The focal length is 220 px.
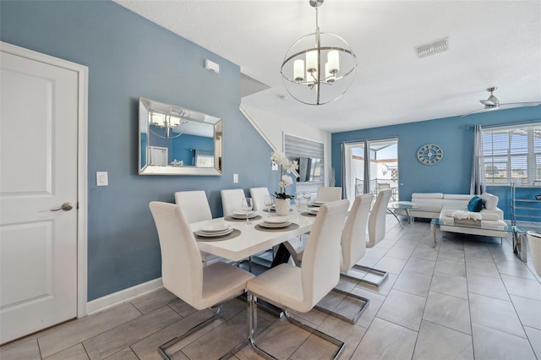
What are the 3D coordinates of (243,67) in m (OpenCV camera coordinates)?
(-0.38, -1.62, 3.18)

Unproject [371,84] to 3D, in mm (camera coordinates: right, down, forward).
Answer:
(1685, -1587, 3686)

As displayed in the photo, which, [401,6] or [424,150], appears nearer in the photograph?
[401,6]

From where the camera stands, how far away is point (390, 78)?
344 cm

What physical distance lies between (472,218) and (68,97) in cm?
523

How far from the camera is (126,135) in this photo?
207cm

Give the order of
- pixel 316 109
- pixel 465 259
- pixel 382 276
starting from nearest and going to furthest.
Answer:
1. pixel 382 276
2. pixel 465 259
3. pixel 316 109

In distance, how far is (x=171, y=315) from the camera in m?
1.84

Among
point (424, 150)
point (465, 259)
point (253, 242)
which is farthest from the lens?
point (424, 150)

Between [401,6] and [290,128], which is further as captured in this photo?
[290,128]

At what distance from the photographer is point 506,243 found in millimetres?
3693

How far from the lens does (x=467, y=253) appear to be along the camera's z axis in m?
3.24

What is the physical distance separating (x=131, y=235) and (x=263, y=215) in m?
1.28

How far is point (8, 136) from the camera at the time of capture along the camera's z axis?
1.51 m

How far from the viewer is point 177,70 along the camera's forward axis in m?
2.46

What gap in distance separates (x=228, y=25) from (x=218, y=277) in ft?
7.89

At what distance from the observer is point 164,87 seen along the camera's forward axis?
2.35m

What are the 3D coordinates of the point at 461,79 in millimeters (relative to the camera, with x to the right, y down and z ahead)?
(2979, -1559, 3438)

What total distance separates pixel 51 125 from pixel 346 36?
2890 mm

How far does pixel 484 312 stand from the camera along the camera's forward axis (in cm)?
185

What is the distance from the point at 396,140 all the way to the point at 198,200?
242 inches

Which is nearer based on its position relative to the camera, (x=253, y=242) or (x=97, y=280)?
(x=253, y=242)

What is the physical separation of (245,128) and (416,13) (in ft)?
7.46
